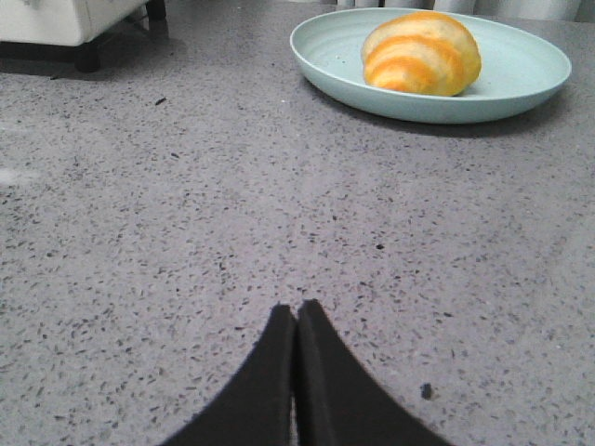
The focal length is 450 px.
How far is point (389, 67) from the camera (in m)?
0.30
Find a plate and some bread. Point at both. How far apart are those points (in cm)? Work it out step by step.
Plate: pixel (525, 69), depth: about 36.2 cm
Bread: pixel (424, 53), depth: about 29.9 cm
Gap across the image: about 9.7 cm
Depth gap = 36.2 - 29.9 = 6.3 cm
Total distance = sqrt(gap across the image^2 + depth gap^2) = sqrt(9.7^2 + 6.3^2) = 11.6 cm
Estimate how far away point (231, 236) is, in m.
0.21
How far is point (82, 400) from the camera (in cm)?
14.5
